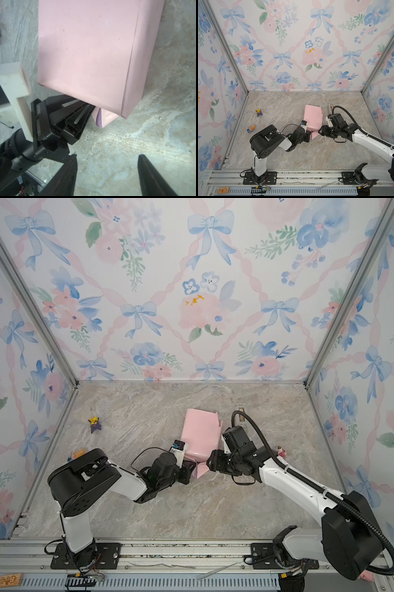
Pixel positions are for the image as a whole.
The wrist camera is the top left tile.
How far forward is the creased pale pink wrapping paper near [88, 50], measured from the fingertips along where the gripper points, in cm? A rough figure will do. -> 7
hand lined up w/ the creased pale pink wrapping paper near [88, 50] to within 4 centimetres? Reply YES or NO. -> NO
